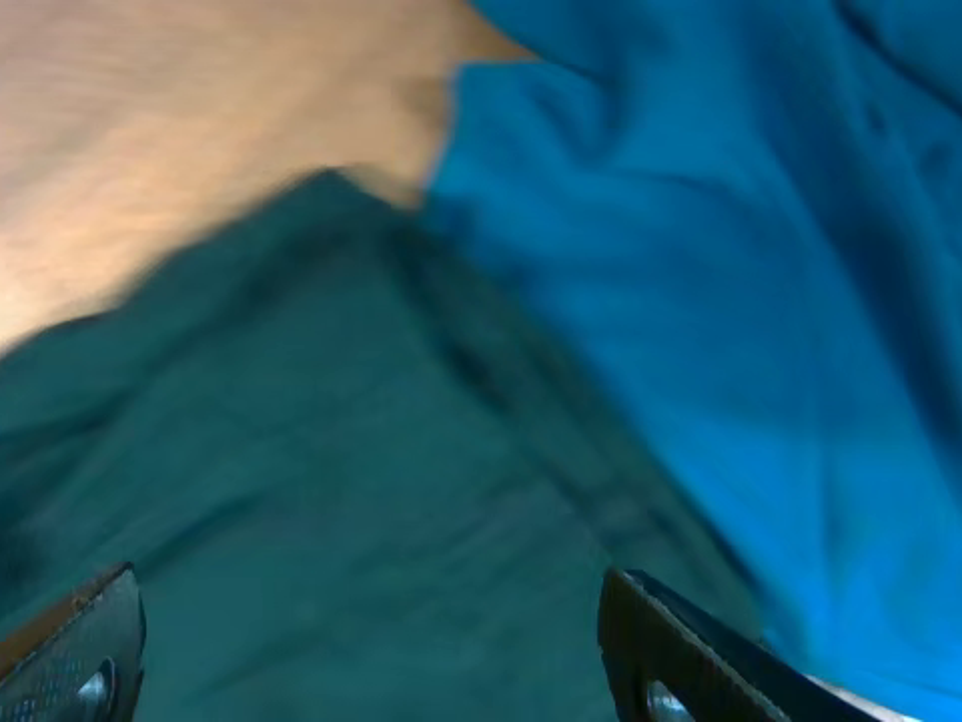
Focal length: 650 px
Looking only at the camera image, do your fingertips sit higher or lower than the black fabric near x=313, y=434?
The fingertips are lower in the camera image.
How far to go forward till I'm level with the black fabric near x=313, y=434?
Close to 0.140m.
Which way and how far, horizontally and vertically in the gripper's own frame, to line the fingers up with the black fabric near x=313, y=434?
The gripper should go 0.028m left and 0.057m down.
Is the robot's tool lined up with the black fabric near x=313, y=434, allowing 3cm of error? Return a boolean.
false
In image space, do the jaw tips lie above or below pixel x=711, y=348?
The jaw tips appear below pixel x=711, y=348 in the photo.
